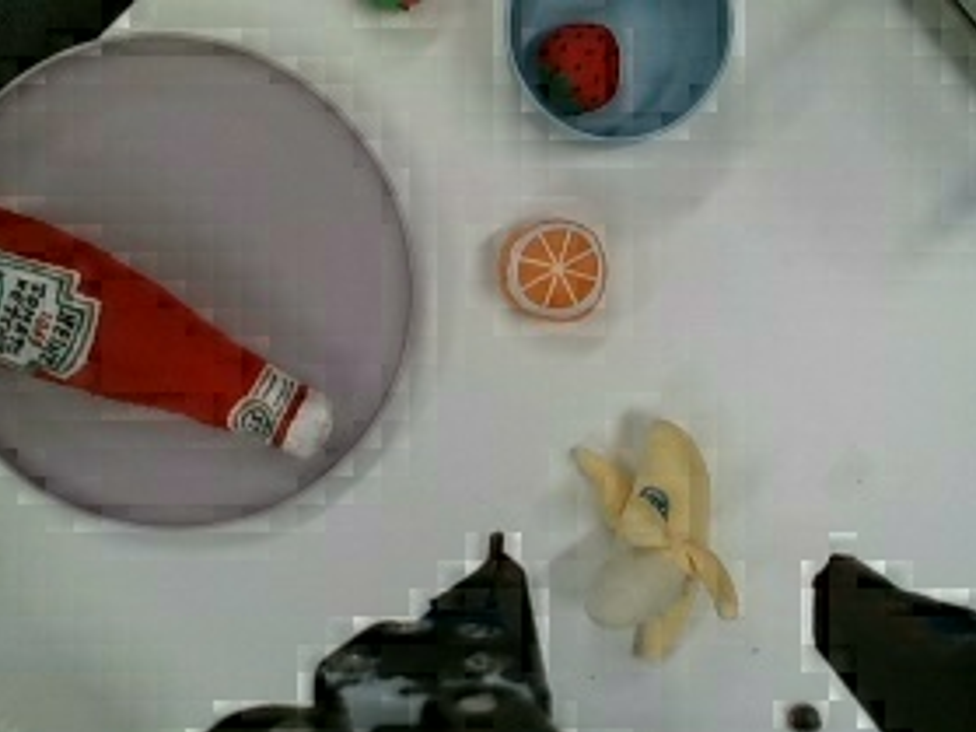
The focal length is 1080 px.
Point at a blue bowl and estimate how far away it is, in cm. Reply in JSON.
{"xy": [620, 61], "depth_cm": 56.3}
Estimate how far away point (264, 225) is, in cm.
57.1
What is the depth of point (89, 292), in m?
0.504
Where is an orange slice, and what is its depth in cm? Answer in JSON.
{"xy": [554, 267], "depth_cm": 55.9}
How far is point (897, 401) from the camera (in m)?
0.560
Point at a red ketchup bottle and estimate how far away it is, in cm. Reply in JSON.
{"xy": [103, 344], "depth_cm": 50.5}
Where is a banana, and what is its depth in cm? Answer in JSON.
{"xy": [655, 523], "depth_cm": 54.4}
